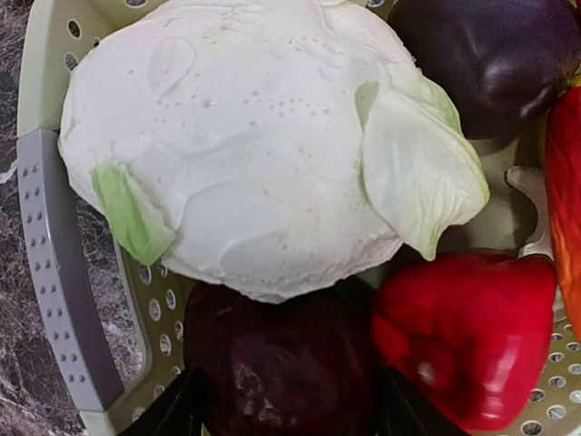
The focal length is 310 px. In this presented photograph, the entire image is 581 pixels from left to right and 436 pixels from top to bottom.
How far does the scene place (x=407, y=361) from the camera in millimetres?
91

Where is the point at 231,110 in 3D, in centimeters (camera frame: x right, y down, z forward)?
(-1.1, -2.3, 6.2)

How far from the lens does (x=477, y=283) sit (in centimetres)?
8.1

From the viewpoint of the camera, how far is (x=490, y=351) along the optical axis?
0.070 meters

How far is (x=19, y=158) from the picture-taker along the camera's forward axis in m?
0.064

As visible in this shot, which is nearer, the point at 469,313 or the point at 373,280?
the point at 469,313

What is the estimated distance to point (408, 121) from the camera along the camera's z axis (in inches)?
2.73

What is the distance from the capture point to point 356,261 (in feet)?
0.253

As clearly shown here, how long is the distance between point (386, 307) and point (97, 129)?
10.4 cm

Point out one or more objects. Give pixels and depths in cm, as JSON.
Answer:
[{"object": "cabbage", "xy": [263, 145], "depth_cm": 6.5}, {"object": "dark purple eggplant", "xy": [495, 54], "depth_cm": 7.2}, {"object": "dark red vegetable", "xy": [281, 363], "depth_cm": 7.6}, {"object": "red pepper", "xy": [463, 336], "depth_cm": 7.7}]

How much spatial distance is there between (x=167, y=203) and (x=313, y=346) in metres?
0.054

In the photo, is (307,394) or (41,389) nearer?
(307,394)

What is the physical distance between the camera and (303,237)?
0.224ft

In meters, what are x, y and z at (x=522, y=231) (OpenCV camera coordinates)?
(0.137, 0.007, 0.142)

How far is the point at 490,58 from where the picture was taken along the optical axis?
0.073 metres

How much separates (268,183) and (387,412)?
7.8cm

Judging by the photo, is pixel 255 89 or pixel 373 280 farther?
pixel 373 280

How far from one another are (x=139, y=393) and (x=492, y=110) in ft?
0.510
